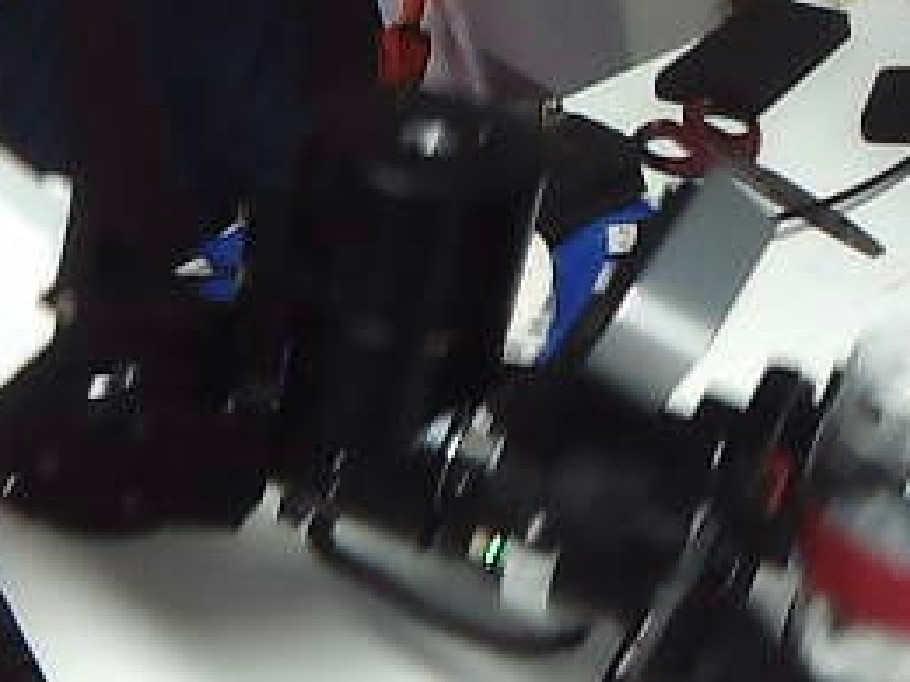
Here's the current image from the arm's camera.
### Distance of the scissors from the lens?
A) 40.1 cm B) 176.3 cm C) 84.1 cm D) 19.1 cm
C

